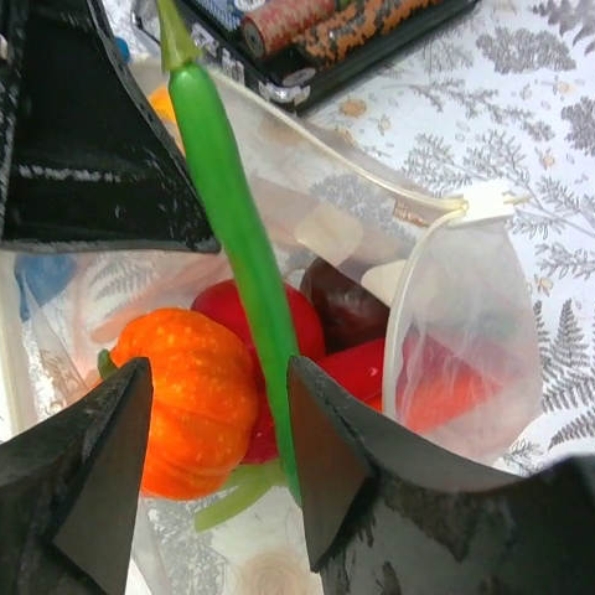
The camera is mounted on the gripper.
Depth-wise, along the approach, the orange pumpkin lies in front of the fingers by 2.0 cm.
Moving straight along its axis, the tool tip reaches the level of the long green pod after 5.5 cm.
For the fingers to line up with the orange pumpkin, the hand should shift 0.5 cm left.
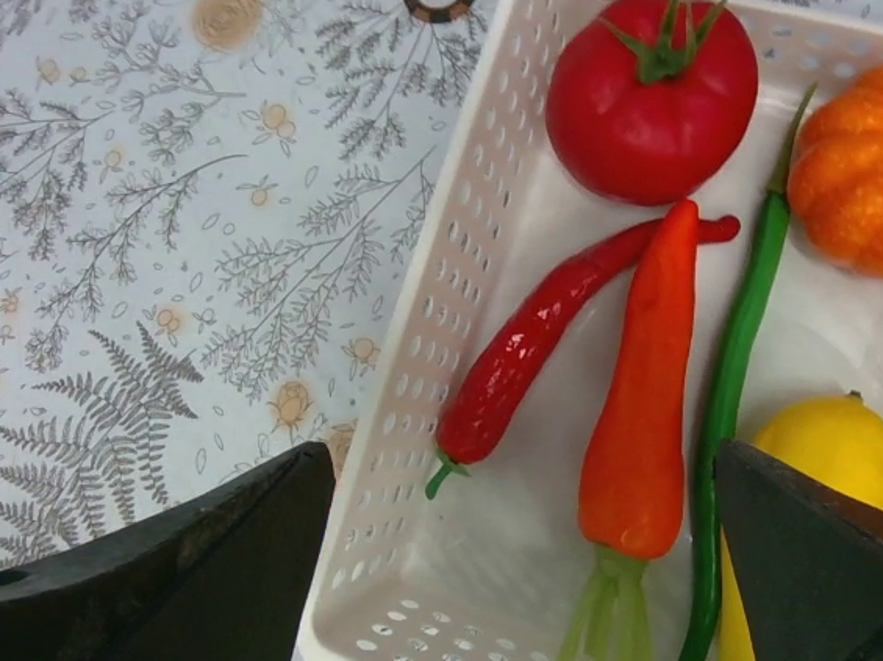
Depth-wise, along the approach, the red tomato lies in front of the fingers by 14.9 cm.
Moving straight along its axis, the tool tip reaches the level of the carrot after 5.2 cm.
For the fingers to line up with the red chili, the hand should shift 0.9 cm left.
